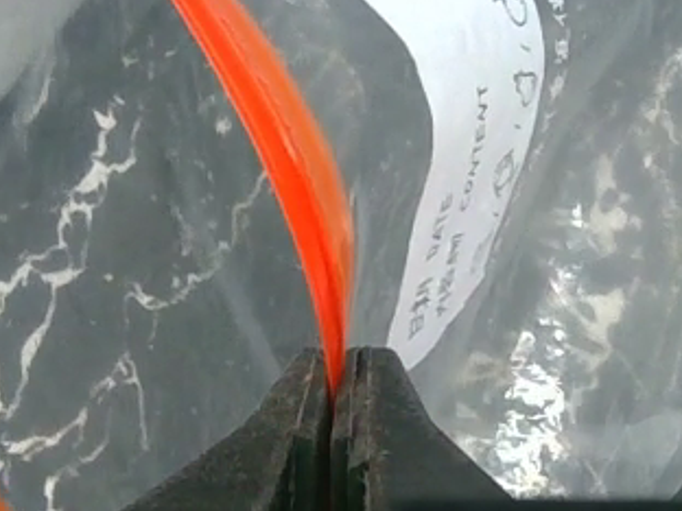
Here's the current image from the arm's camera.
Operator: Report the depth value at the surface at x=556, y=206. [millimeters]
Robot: 360 millimeters.
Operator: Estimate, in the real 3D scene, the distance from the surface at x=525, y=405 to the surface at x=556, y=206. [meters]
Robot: 0.077 meters.
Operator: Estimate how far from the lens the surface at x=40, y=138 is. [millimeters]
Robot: 431 millimeters.
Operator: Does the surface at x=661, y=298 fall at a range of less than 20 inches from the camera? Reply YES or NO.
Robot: YES.
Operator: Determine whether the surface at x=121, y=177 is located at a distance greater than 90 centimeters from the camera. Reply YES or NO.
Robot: NO.
